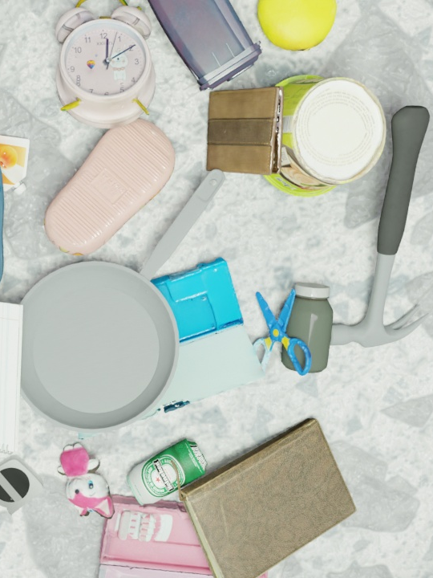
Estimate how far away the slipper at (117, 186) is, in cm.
87.5
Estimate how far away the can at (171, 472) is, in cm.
96.0
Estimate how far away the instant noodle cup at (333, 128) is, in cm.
86.5
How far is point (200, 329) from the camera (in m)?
0.887
